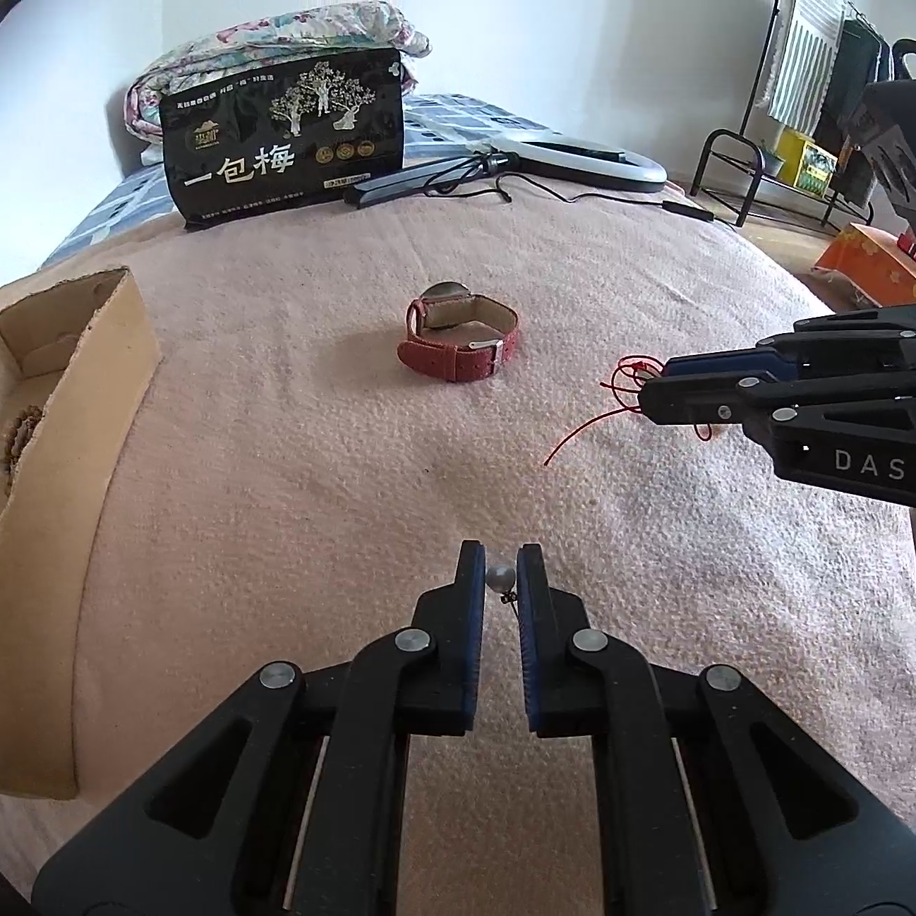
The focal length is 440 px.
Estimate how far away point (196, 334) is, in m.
0.217
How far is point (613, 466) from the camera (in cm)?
18.7
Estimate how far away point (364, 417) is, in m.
0.189
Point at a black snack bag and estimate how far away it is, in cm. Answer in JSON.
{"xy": [281, 135], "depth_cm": 28.8}
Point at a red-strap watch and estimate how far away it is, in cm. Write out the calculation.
Position in the image: (450, 304)
Edge pixels: (406, 318), (514, 351)
Apparent span = √((514 − 406)² + (351 − 318)²) = 113 px
Actual span ≈ 5.8 cm
Depth = focal length × actual span ÷ apparent span = 440 × 5.8 ÷ 113 = 22.6 cm
